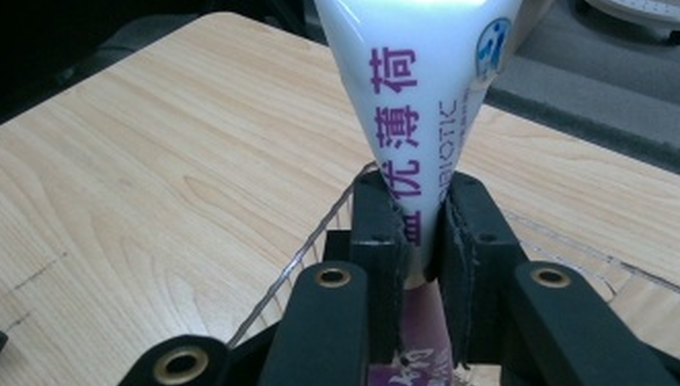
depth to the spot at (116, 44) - 1.464 m
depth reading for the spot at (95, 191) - 0.304 m
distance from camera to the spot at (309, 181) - 0.297 m
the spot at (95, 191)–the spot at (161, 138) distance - 0.058 m
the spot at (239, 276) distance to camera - 0.254 m
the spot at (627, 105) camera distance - 1.223 m
